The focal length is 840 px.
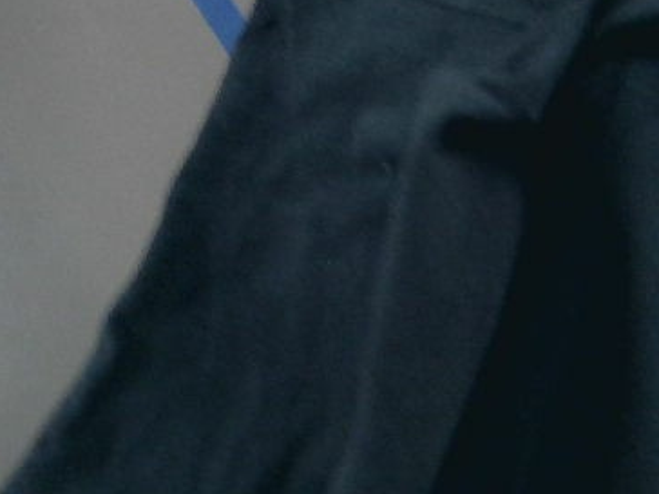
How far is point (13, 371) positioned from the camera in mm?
273

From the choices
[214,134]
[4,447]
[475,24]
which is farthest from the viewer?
[4,447]

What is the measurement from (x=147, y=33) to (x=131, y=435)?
120mm

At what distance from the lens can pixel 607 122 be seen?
0.202 m

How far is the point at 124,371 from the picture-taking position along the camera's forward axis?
244 mm

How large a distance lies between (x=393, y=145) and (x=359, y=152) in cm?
1.0

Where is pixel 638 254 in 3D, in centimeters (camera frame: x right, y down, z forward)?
(7.1, 0.2, 19.5)

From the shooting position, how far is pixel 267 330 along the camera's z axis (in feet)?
0.772

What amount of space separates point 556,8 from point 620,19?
0.62 inches

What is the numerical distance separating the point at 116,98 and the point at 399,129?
0.092 metres

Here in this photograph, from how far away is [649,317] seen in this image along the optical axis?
192 mm

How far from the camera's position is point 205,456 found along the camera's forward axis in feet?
0.774

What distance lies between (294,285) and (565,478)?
0.087 m

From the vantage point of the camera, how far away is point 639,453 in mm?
192

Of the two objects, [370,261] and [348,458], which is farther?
[370,261]

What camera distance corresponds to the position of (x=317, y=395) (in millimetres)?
228

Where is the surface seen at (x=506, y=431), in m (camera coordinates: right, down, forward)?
(0.042, 0.044, 0.199)

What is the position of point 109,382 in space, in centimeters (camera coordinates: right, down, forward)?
(-6.5, 4.0, 24.4)

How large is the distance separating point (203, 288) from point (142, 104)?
0.200 ft

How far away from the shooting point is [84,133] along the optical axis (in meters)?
0.261

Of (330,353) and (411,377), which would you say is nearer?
(411,377)

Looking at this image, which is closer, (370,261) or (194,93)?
(370,261)

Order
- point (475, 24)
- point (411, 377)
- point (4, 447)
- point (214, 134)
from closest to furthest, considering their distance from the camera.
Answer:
point (411, 377), point (475, 24), point (214, 134), point (4, 447)
